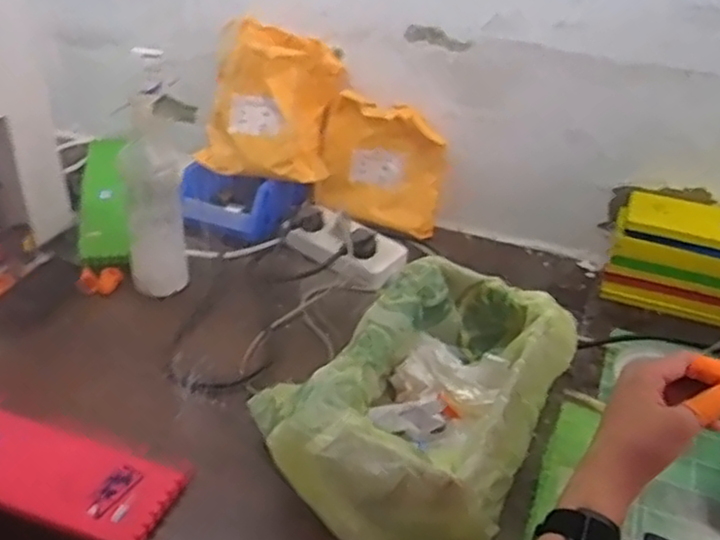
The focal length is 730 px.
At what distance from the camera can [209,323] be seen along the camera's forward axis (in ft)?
2.615

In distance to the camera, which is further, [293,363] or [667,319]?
[667,319]

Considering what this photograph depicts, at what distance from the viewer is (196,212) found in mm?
937

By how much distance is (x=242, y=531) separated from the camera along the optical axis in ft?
1.978

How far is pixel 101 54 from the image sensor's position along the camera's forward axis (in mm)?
1083

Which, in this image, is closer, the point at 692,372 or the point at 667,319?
the point at 692,372

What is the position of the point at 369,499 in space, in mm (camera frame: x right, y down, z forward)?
(8, 180, 573)

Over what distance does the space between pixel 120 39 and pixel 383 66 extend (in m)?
0.412

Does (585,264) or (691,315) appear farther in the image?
(585,264)

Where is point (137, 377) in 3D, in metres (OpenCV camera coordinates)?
(-0.225, 0.108, 0.739)

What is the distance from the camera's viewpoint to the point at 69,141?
1150 mm

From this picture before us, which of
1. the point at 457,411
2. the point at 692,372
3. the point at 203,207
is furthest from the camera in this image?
the point at 203,207

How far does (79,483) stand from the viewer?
24.57 inches

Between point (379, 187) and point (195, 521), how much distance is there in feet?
1.642

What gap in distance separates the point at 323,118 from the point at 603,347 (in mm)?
466

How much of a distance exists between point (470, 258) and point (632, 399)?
42.0 cm

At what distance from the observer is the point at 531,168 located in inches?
36.22

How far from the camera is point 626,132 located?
840 mm

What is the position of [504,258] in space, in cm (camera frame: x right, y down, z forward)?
(19.3, -1.5, 96.4)

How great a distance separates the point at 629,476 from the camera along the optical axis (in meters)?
0.550

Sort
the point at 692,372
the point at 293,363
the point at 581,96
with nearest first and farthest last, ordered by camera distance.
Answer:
the point at 692,372 → the point at 293,363 → the point at 581,96

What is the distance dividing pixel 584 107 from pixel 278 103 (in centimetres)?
37.1

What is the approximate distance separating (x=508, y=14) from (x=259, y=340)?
1.613ft
